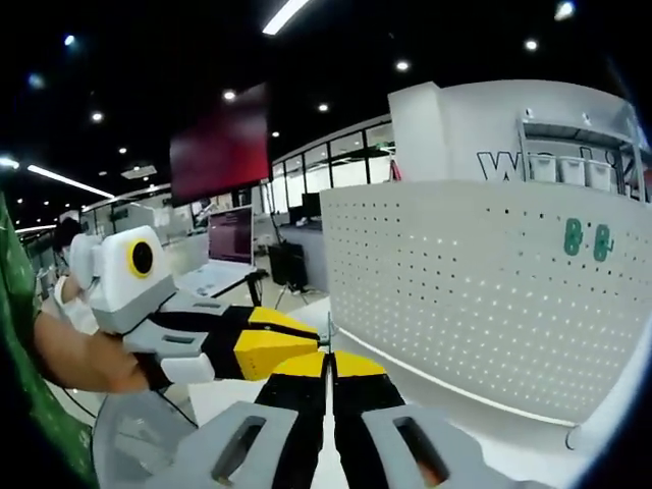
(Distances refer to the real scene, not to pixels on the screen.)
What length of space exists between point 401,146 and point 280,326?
2877mm

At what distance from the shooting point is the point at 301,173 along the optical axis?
5.28 meters

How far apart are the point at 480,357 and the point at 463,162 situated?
2.63m

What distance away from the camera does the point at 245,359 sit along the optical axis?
3.98 inches

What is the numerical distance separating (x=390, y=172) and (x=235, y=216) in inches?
89.24

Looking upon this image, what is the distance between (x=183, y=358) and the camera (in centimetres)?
8.9

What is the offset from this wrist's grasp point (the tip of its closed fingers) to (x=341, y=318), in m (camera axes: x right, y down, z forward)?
(0.021, 0.118, 0.418)

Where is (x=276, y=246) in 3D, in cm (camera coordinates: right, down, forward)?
(-67.2, -7.9, 268.1)

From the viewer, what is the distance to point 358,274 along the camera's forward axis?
0.46 m

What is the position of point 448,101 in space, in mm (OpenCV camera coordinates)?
(1530, -1939, 1938)

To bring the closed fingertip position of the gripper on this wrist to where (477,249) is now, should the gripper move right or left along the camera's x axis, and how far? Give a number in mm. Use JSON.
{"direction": "right", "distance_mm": 193}

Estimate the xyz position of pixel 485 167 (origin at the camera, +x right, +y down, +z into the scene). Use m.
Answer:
(1.823, -0.992, 1.889)

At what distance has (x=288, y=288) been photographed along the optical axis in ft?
8.81

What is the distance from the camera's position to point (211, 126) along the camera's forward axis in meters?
0.61

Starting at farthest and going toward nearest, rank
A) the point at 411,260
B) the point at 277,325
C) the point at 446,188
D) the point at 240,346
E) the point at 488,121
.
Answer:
the point at 488,121, the point at 411,260, the point at 446,188, the point at 277,325, the point at 240,346

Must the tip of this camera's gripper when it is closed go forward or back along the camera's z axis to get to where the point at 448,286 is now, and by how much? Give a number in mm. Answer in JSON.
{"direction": "forward", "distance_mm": 167}

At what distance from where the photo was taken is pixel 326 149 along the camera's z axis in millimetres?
4474

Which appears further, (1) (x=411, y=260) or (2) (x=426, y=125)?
(2) (x=426, y=125)

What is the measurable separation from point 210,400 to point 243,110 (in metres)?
0.81

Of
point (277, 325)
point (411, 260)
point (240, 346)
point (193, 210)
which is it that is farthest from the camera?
point (193, 210)

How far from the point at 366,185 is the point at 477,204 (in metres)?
0.20

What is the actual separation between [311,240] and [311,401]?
2.48m

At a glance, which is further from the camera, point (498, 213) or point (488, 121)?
point (488, 121)

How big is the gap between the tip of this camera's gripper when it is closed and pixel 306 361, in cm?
4.1

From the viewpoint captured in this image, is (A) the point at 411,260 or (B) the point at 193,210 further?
(B) the point at 193,210

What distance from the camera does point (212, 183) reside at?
666 mm

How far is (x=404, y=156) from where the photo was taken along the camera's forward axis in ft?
8.05
